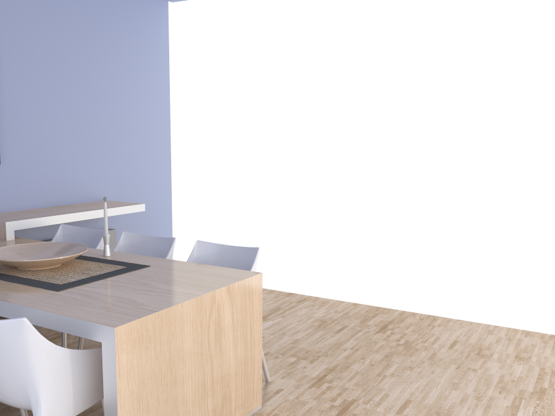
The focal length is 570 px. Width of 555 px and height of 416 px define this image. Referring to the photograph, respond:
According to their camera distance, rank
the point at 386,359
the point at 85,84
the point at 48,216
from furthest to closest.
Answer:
1. the point at 85,84
2. the point at 48,216
3. the point at 386,359

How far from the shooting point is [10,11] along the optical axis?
4.15 m

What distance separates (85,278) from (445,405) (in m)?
1.95

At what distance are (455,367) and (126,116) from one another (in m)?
3.48

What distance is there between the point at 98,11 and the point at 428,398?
395 cm

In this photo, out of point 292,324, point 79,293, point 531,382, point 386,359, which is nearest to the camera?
point 79,293

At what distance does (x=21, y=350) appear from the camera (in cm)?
192

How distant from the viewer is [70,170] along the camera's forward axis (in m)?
4.69

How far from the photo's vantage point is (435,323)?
4.39 m

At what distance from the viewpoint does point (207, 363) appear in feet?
8.28

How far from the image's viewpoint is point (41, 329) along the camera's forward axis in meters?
4.15

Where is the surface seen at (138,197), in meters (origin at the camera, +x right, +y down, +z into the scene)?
(-1.31, -0.09, 5.39)

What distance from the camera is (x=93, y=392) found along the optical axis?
85.2 inches

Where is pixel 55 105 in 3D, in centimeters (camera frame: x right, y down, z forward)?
(-175, -81, 452)

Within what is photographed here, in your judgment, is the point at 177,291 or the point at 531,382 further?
the point at 531,382

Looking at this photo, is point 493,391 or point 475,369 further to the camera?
point 475,369

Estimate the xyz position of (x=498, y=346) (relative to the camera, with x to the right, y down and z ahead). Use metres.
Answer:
(1.50, 0.94, 3.90)

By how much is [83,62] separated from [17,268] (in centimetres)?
238

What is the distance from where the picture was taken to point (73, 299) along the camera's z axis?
2371 millimetres

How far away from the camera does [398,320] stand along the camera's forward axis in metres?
4.44

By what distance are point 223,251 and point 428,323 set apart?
1.90 meters

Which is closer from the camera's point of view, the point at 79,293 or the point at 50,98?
the point at 79,293

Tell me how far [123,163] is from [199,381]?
3.14 m
